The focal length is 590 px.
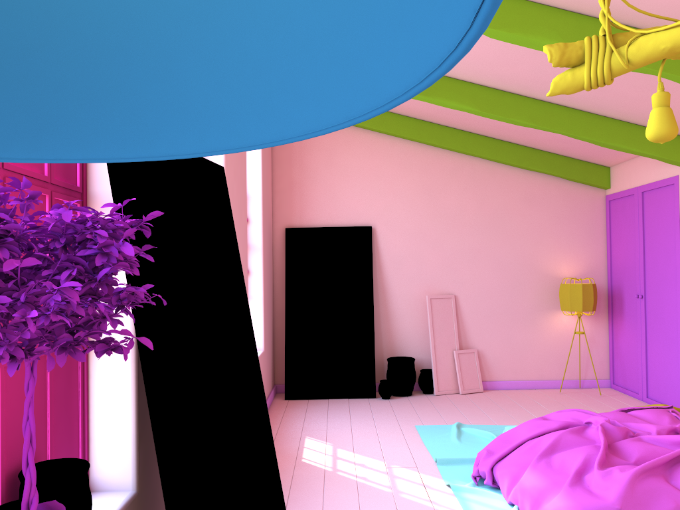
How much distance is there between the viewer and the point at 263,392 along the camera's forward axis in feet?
10.6

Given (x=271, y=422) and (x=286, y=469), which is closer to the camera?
(x=286, y=469)

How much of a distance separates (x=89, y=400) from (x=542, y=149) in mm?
6773

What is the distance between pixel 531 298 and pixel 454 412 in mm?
2164

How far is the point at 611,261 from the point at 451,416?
322 centimetres

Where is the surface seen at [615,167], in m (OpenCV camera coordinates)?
(3.57, -1.23, 7.65)

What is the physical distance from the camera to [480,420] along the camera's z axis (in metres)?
6.25

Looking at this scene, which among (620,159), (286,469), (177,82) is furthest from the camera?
(620,159)

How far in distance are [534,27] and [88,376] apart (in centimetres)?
371

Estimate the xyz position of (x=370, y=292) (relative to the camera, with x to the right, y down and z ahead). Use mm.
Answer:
(393, 399, 7656)

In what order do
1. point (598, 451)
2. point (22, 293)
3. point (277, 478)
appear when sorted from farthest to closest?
1. point (598, 451)
2. point (277, 478)
3. point (22, 293)

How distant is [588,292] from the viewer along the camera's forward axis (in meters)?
7.38

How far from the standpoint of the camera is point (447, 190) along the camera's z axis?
790 cm

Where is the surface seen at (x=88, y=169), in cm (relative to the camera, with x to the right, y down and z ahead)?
(-105, -38, 246)

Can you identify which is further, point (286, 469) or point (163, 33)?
point (286, 469)

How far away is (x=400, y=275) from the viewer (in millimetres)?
7878

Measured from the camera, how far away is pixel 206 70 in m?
0.45

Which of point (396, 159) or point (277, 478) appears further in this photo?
point (396, 159)

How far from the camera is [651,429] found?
4.31 m

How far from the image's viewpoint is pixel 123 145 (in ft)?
1.57

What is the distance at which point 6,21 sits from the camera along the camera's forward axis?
460mm

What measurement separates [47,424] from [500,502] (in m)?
3.07

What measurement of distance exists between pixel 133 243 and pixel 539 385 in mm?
6840
